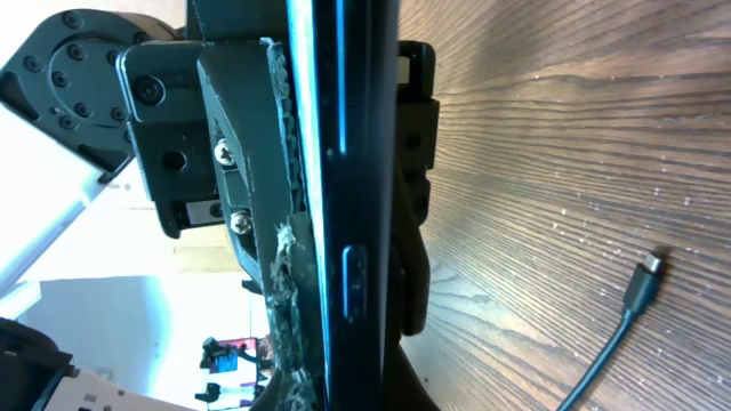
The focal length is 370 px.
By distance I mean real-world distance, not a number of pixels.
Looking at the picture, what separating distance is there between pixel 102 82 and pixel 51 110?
1.08 inches

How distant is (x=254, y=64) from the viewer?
82 mm

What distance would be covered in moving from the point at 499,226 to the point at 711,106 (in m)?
0.142

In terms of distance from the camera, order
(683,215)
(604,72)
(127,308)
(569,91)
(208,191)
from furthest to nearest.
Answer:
(127,308)
(569,91)
(604,72)
(683,215)
(208,191)

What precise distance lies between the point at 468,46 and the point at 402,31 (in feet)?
0.525

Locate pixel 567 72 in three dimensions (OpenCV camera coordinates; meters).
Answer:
(0.119, -0.076, 0.213)

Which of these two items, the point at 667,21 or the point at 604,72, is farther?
the point at 604,72

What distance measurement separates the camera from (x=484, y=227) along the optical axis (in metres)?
0.288

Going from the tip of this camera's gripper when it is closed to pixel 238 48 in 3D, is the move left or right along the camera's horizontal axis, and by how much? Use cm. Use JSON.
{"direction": "left", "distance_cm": 2.8}

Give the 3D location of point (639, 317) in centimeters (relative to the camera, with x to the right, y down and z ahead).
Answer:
(13.0, 5.4, 17.3)

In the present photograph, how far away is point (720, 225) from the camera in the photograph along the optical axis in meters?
0.143

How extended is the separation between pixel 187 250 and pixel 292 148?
2.847ft

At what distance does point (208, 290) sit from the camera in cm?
297.0

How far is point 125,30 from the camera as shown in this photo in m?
0.148

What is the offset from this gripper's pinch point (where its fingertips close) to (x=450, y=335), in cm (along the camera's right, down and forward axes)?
(8.1, 8.5, 24.3)

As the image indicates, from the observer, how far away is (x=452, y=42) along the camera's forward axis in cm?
33.4

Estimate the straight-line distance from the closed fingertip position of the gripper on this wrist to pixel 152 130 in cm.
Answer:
8.8

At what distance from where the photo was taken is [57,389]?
267 mm

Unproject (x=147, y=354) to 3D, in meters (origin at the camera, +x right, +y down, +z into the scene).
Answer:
(-1.739, 1.224, 2.981)

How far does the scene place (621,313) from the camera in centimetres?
17.6

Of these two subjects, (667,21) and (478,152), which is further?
(478,152)

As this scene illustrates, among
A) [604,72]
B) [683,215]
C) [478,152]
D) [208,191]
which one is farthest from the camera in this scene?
[478,152]

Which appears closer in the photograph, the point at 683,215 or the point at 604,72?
the point at 683,215

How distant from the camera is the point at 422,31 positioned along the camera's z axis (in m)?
0.394

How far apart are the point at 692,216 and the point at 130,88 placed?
21.2 centimetres

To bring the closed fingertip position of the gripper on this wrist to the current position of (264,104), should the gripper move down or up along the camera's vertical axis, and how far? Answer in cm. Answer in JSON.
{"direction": "up", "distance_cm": 5.6}

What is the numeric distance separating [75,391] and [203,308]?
2.999m
